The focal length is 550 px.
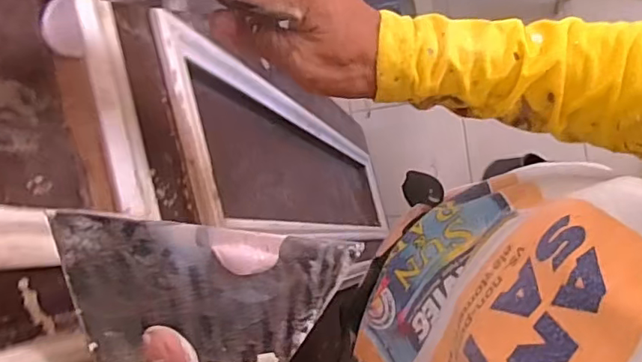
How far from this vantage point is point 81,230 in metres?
0.25

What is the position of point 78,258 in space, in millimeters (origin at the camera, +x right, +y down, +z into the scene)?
(-103, 34, 253)

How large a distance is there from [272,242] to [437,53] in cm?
15.7

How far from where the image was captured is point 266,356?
0.30 m

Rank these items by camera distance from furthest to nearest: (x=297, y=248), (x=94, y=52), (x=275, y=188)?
(x=275, y=188) → (x=94, y=52) → (x=297, y=248)

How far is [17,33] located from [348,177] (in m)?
0.93

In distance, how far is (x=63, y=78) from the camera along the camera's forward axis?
41.7cm

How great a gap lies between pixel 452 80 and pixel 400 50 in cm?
3.7

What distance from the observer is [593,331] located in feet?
0.65

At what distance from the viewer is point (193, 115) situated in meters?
0.53

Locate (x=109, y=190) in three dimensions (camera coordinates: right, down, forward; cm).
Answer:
(-14.0, 0.7, 39.8)

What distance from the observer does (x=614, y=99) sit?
32.2 centimetres

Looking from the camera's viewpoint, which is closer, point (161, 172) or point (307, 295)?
point (307, 295)

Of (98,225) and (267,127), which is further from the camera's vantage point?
(267,127)

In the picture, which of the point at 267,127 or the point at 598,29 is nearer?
the point at 598,29

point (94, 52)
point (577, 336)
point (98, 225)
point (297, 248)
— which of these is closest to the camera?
point (577, 336)

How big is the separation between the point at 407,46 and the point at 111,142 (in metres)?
0.21

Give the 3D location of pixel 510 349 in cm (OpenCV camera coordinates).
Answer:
(8.4, 7.4, 23.0)

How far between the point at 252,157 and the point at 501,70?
44.6cm

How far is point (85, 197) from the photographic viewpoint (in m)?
0.40

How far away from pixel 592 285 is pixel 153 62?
16.87 inches

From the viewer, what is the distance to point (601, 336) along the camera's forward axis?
0.636ft

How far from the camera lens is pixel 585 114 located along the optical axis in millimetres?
339
